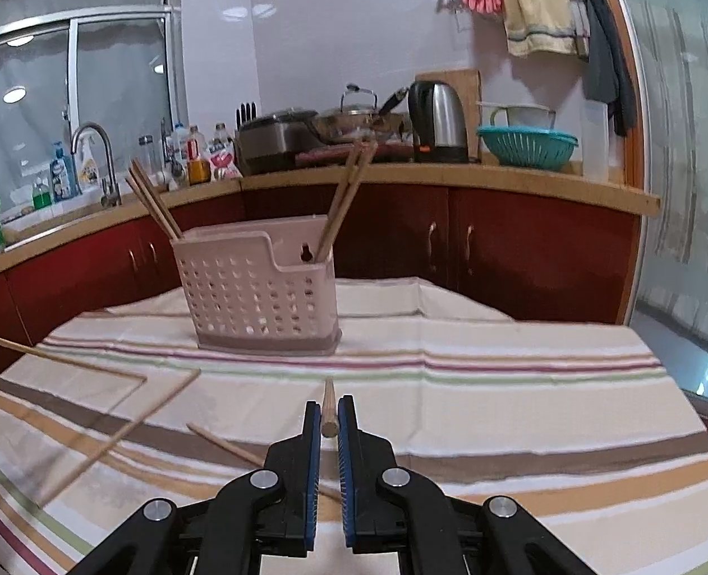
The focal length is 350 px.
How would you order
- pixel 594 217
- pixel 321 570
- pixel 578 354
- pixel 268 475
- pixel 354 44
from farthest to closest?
1. pixel 354 44
2. pixel 594 217
3. pixel 578 354
4. pixel 321 570
5. pixel 268 475

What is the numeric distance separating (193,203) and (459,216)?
763 mm

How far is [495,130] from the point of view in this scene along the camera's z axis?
2.613 feet

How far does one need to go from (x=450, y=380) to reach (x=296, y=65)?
168.8cm

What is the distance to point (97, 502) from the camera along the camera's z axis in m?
0.179

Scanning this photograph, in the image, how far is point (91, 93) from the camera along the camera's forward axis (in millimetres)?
1098

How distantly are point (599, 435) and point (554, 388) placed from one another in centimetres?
7.5

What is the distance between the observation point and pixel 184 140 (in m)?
1.274

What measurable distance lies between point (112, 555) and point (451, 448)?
24.8cm

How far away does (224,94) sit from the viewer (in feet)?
4.925

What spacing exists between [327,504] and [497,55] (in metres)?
1.305

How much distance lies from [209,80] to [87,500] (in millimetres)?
1821

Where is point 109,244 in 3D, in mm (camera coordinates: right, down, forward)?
(-650, -138, 754)

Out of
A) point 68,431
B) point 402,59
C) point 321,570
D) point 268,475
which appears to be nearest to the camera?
point 268,475

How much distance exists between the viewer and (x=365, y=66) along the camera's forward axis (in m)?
1.240

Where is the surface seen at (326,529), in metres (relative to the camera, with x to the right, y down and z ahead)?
(-0.015, 0.155, 0.181)

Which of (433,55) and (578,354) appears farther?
(433,55)

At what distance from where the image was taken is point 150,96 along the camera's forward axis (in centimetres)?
134.3

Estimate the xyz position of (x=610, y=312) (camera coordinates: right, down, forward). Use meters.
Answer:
(0.483, 0.031, 0.514)

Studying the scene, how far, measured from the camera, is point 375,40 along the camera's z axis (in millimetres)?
1161

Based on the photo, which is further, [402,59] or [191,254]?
[402,59]

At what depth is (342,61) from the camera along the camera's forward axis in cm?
129.5
